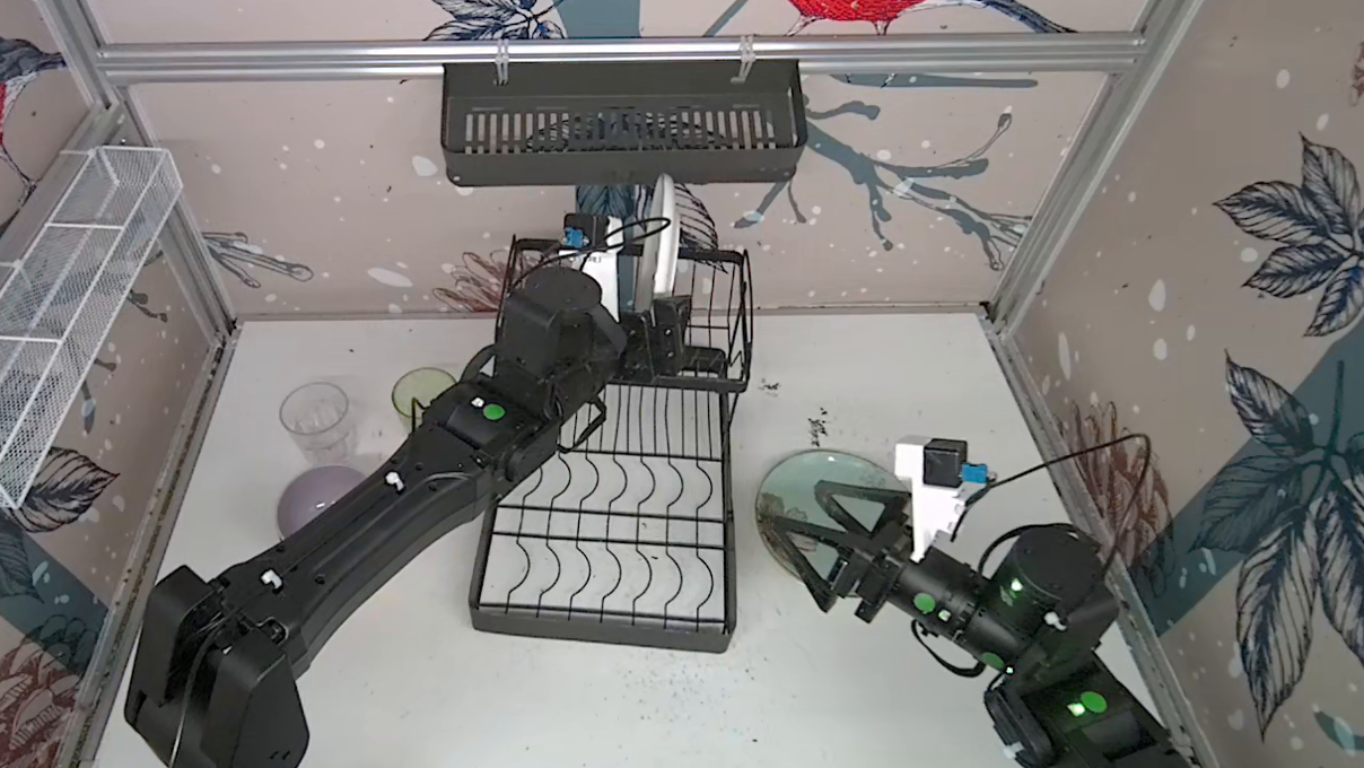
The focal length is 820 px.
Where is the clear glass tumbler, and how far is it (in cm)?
(315, 416), 108.1 cm
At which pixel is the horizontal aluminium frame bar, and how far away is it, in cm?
(461, 52), 93.9 cm
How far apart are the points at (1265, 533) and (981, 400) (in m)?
0.386
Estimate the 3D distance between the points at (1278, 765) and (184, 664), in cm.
100.7
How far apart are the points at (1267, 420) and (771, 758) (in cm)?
57.9
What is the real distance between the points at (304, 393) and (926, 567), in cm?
74.5
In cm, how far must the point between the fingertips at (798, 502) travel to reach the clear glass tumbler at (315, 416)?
65.4
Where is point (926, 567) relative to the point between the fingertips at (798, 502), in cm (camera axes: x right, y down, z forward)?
7.7, 4.0, -7.4
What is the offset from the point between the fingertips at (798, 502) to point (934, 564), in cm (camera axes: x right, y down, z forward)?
8.4, 3.7, -7.3
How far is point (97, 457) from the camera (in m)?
0.978
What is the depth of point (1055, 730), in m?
0.544
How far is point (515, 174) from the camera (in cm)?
93.2
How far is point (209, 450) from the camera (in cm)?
109.8
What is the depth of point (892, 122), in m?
1.036
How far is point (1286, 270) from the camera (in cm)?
75.6
